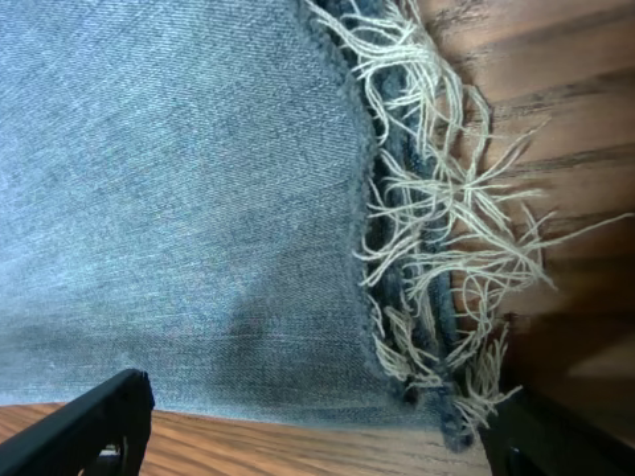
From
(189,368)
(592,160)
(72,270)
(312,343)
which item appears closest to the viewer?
(592,160)

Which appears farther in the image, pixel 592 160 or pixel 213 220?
pixel 213 220

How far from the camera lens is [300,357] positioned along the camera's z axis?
106 mm

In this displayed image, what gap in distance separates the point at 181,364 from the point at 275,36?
96 mm

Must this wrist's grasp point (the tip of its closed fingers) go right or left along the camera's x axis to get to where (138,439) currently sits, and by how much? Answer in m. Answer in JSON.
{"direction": "left", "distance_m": 0.037}

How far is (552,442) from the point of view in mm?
68

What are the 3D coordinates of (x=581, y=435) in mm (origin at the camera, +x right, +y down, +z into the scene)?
(39, 29, 63)

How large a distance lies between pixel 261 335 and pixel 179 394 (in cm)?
4.1

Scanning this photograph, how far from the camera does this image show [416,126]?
0.08m

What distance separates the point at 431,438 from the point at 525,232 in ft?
0.20

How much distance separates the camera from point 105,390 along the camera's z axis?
0.258ft

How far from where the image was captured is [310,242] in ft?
0.32

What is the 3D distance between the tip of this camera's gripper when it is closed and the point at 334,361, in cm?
0.9

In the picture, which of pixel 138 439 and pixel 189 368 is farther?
pixel 189 368

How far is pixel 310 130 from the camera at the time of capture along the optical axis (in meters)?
0.09

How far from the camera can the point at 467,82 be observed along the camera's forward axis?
7.9 centimetres

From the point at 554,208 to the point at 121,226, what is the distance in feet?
0.38

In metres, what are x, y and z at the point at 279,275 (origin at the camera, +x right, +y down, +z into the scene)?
(-0.009, 0.009, 0.104)

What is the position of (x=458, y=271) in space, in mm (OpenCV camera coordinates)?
(30, 7, 90)

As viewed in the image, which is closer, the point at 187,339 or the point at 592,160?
the point at 592,160

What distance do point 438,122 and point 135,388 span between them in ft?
0.26

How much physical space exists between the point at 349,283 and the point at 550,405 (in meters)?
0.04

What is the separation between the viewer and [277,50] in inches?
3.40

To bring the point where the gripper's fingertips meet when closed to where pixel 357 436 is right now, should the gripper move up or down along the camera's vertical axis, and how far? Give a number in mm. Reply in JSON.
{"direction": "down", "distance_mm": 22}

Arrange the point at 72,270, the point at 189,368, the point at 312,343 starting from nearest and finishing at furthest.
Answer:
the point at 312,343 < the point at 189,368 < the point at 72,270

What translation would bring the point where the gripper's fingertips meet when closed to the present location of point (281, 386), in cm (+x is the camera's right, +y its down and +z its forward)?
(-0.9, 0.4, 1.5)

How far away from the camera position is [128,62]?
4.21 inches
